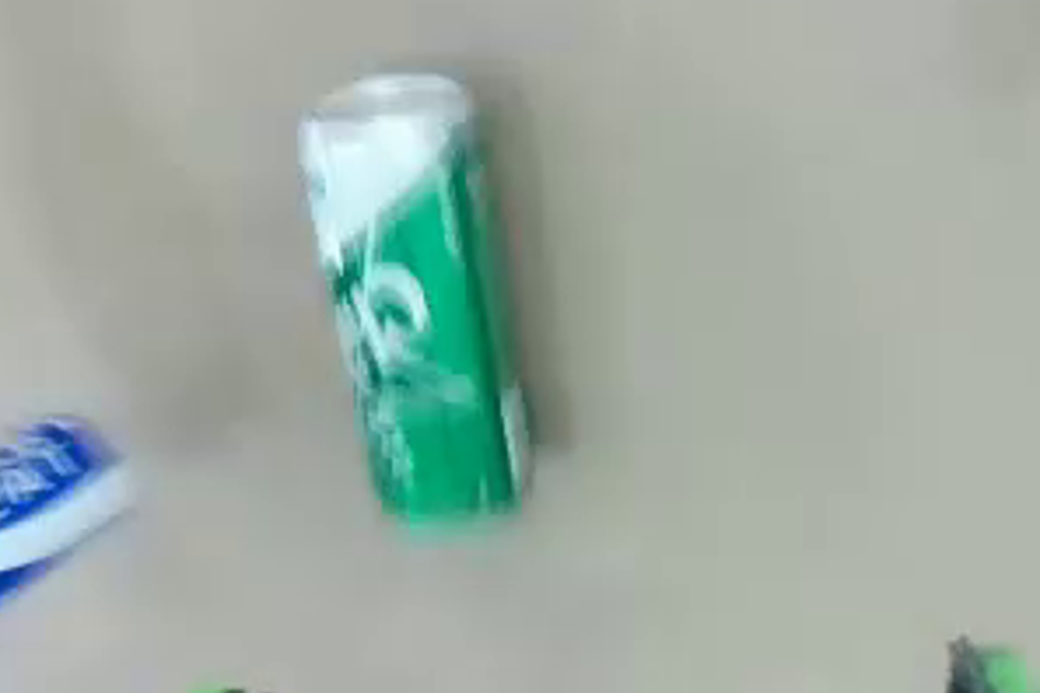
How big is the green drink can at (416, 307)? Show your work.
True span ≈ 13.8 cm
Endpoints: (378, 77), (452, 519)
Span in the image = √((452 − 378)² + (519 − 77)²) = 448 px
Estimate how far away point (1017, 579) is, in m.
0.370
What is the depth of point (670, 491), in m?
0.410
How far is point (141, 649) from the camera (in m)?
0.611
